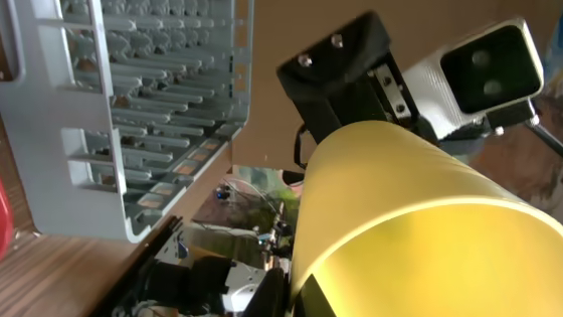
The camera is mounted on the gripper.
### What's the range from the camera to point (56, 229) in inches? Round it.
13 inches

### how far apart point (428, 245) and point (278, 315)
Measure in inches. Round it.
4 inches

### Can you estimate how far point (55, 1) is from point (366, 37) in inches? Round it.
9 inches

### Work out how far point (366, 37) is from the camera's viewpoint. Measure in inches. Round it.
7 inches

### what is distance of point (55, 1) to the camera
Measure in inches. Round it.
10 inches

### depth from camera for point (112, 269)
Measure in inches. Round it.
19 inches

